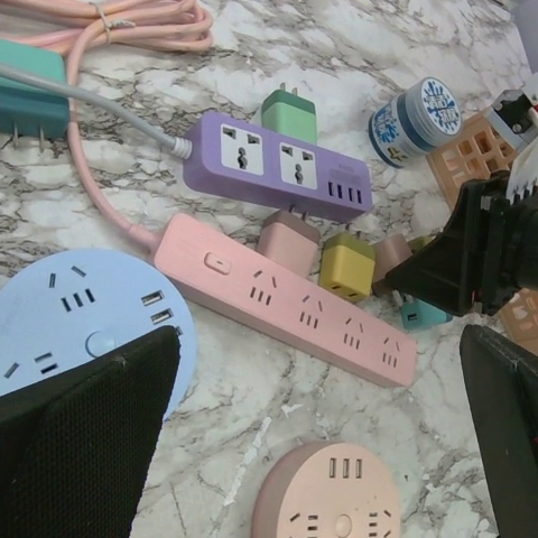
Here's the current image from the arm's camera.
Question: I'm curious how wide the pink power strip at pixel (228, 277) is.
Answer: 48 mm

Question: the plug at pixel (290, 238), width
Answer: 45 mm

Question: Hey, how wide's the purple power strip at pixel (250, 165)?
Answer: 55 mm

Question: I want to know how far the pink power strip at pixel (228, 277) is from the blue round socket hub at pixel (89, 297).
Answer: 85 mm

